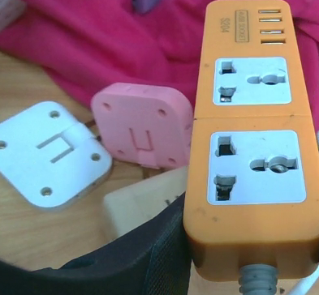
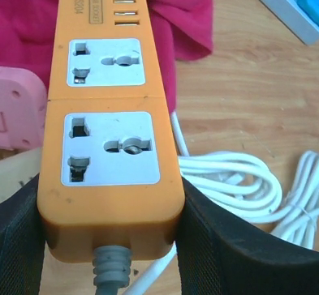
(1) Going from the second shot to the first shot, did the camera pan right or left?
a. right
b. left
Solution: b. left
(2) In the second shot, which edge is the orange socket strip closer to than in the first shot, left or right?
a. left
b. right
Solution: a. left
